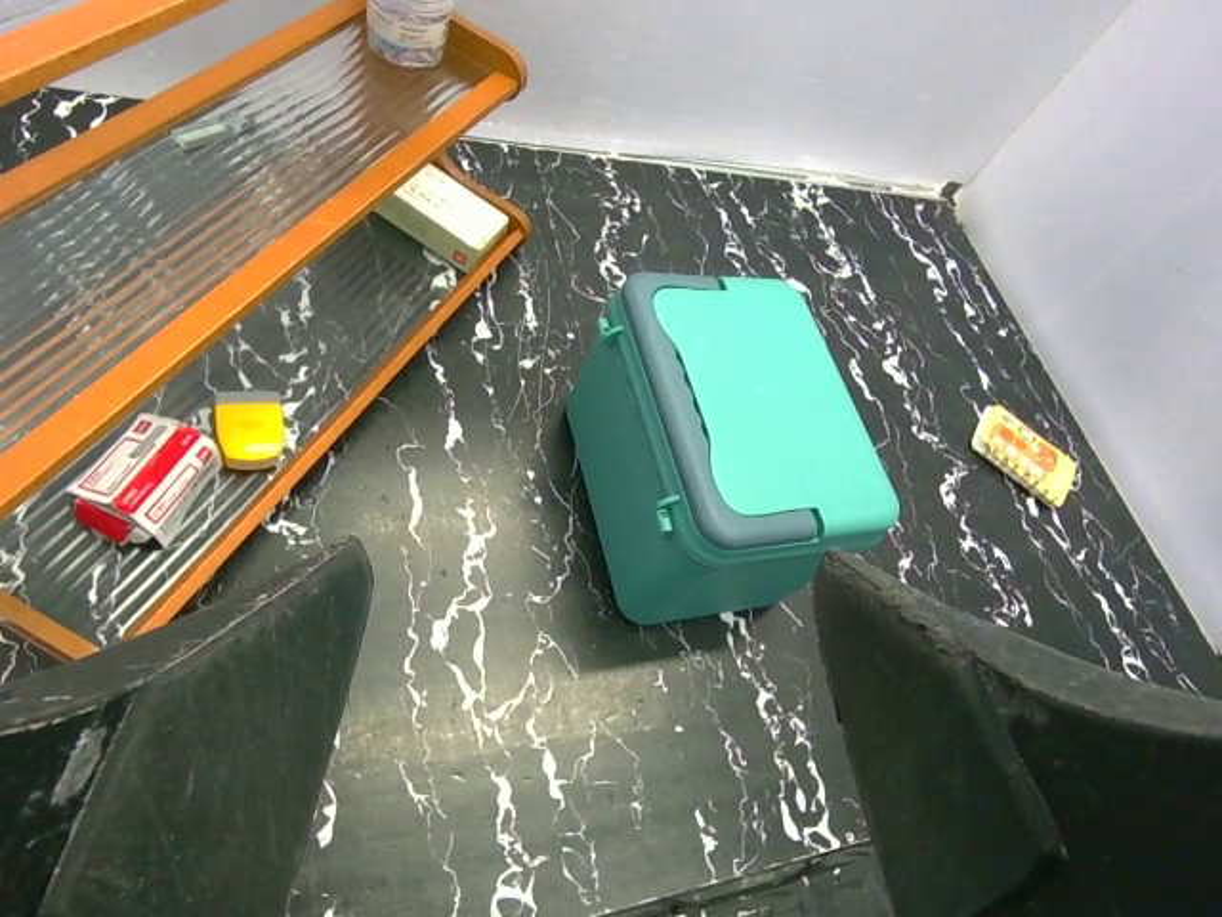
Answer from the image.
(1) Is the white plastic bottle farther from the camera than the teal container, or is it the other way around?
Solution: I think the white plastic bottle.
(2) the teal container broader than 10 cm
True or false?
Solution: True
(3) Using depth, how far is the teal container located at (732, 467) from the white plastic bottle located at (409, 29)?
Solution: 38.5 cm
